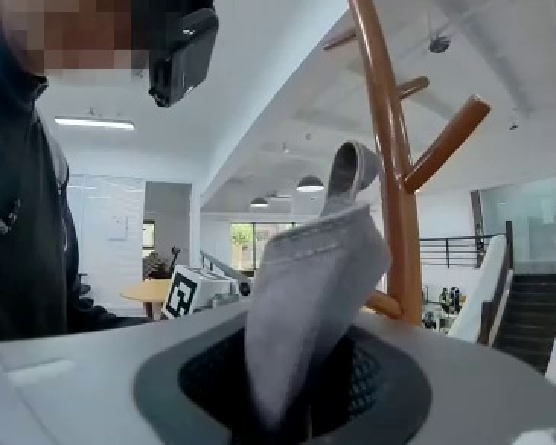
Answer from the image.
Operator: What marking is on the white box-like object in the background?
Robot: It has a black and white square marker printed on it.
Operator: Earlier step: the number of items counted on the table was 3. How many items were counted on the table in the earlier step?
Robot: 3 items
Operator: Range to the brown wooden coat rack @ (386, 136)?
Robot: 20 centimeters
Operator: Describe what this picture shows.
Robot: A grey fabric item with a loop at its top hangs over a dark basket-like opening, with a wooden coat rack, a person in dark clothing and a bright indoor space with stairs behind it.
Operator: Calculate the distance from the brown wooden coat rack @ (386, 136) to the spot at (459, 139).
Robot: 7 centimeters
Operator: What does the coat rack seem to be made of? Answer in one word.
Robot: Wood
